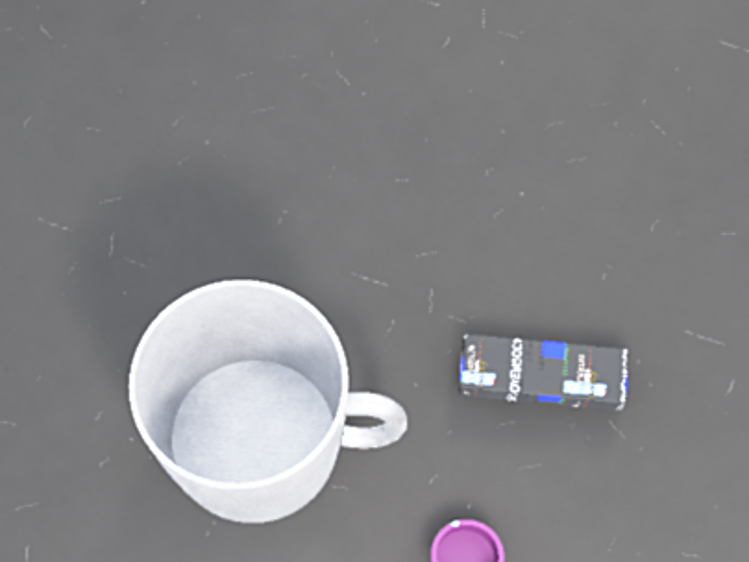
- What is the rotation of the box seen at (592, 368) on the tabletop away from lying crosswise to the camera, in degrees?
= 5
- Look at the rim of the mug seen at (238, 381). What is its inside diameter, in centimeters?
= 9.2
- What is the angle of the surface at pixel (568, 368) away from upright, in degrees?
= 90
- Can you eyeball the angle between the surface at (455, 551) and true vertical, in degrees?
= 90
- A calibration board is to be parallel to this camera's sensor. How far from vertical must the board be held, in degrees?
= 67
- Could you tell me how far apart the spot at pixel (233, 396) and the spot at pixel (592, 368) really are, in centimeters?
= 18.3
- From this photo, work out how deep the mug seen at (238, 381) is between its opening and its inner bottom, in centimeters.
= 9.2
